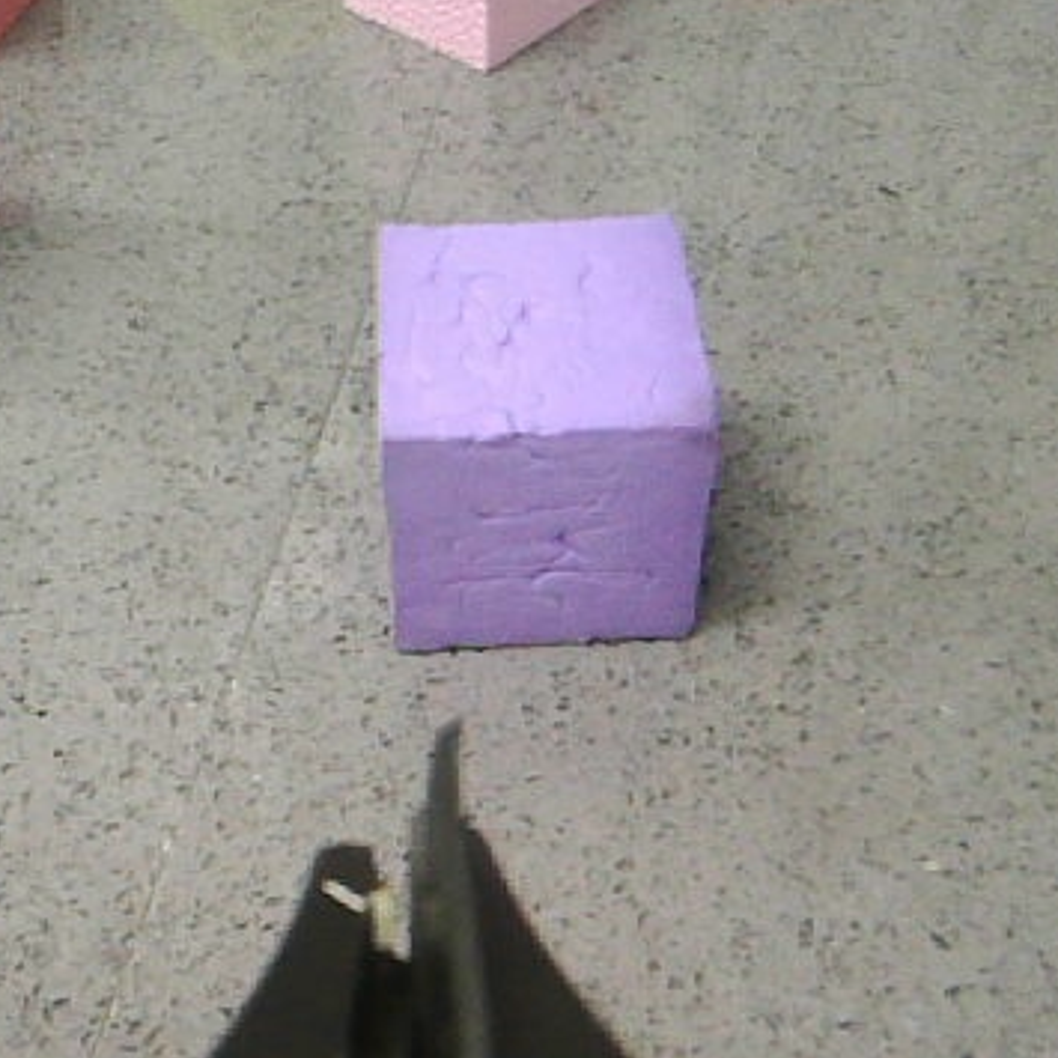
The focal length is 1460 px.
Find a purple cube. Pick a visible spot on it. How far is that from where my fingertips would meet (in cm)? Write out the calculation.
Where the fingertips would meet: pixel (415, 952), depth ≈ 11.7 cm
Purple cube: pixel (549, 403), depth ≈ 25.1 cm
Ahead = object depth - fingertip depth = 25.1 - 11.7 = 13.4 cm
Right of the fingertips ≈ 2.6 cm
Down from the fingertips ≈ -5.7 cm
Distance = sqrt(ahead^2 + right^2 + down^2) = sqrt(13.4^2 + 2.6^2 + (-5.7)^2) = 14.8 cm
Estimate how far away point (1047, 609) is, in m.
0.288
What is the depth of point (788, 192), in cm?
38.2
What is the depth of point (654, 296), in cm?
26.8
